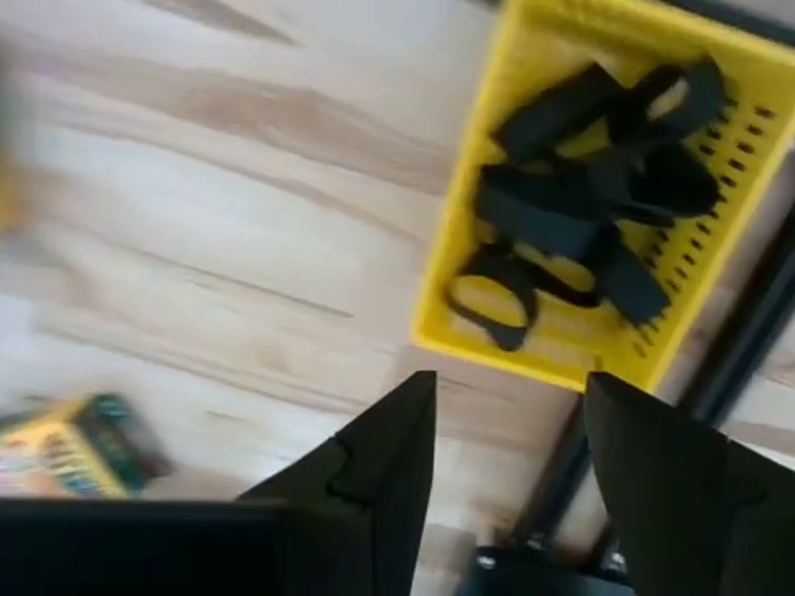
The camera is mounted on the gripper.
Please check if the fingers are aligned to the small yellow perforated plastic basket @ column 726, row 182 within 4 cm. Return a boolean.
False

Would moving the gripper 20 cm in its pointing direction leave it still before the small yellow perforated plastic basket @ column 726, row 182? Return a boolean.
False

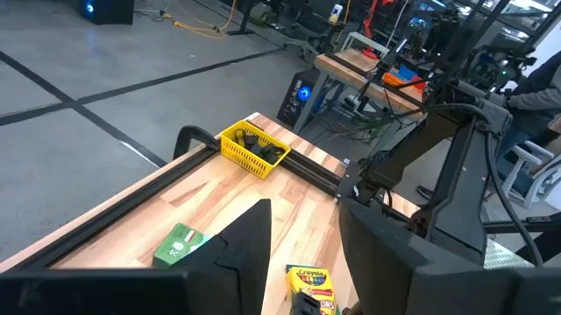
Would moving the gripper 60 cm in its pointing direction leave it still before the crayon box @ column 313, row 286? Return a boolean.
False

